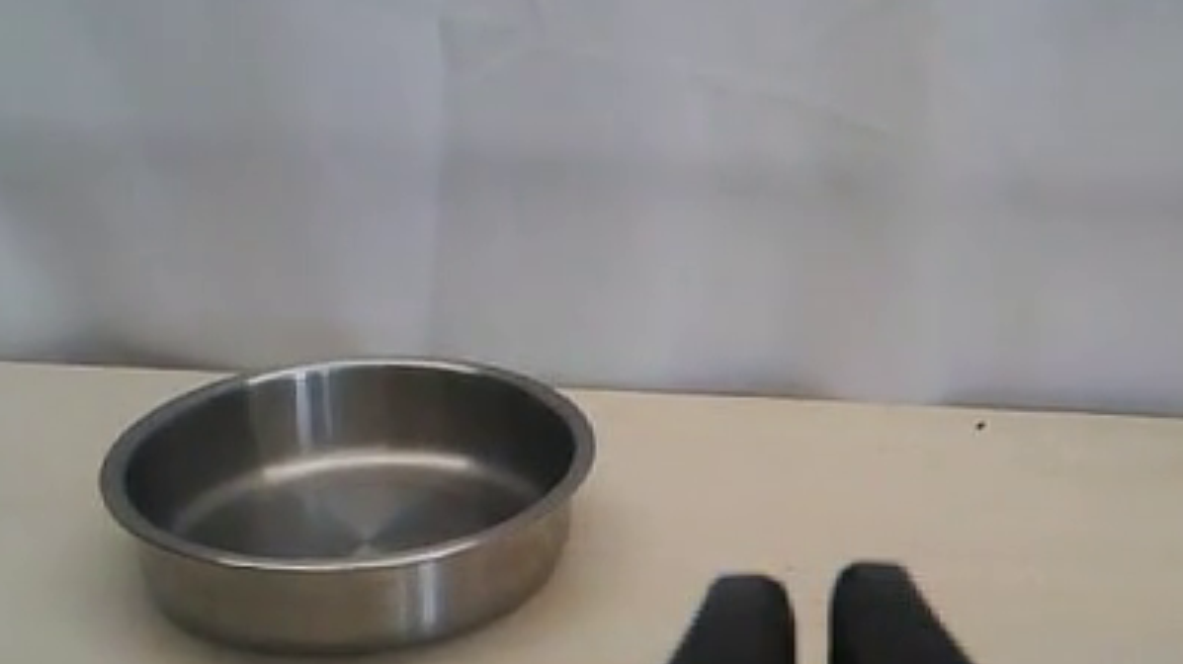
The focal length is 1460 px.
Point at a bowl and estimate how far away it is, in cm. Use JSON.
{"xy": [345, 505], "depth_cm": 60.5}
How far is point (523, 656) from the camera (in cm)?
51.6
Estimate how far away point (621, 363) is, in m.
0.727
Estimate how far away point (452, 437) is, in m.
0.638
